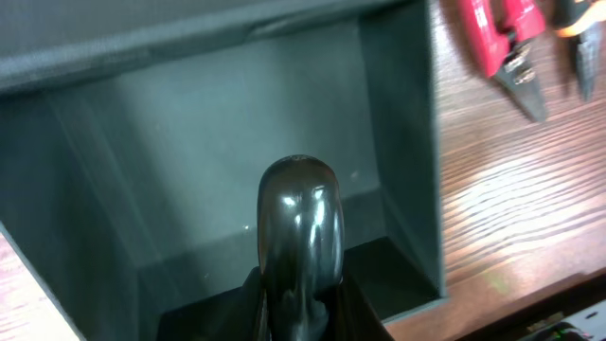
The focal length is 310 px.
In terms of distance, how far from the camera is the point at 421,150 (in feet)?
0.549

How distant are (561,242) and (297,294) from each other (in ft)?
1.242

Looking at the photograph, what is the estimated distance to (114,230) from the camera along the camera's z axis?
20.5 centimetres

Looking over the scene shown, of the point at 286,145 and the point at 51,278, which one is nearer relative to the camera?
the point at 51,278

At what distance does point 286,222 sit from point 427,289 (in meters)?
0.168

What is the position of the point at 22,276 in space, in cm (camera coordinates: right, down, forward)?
(-18.9, 7.0, 20.4)

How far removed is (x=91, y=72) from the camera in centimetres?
13.8

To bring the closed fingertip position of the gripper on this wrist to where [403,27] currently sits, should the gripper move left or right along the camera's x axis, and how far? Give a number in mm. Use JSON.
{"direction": "right", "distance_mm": 50}

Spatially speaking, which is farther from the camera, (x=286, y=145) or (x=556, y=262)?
(x=556, y=262)

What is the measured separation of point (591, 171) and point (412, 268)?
0.758 ft

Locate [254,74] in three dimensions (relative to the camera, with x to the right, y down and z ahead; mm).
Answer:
(-31, -61, 194)

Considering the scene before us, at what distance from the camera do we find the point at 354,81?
0.211 metres

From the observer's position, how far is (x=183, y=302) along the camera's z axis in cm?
23.8

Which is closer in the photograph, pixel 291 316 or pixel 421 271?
pixel 291 316

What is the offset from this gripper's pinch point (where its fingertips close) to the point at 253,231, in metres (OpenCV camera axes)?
(-0.037, 0.012, 0.138)

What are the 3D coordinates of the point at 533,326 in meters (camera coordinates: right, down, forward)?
(0.256, 0.172, 0.339)

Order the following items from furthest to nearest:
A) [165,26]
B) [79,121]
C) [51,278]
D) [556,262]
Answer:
[556,262] > [79,121] > [51,278] > [165,26]

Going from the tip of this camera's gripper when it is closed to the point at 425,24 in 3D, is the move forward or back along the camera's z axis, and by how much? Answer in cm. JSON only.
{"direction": "forward", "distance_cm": 3.7}

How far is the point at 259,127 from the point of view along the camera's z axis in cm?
20.7

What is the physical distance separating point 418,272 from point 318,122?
0.418 feet

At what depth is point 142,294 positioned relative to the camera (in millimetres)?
217

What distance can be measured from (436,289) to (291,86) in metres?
0.162

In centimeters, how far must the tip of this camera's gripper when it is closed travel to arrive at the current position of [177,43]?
9.9

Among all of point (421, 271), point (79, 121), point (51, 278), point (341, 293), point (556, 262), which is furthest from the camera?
point (556, 262)

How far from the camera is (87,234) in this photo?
17.5 centimetres

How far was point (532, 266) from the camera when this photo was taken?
330mm

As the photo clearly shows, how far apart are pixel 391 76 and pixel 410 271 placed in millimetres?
137
